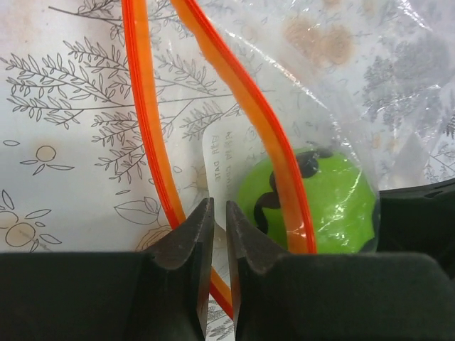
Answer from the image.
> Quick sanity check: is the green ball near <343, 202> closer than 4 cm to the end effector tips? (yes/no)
No.
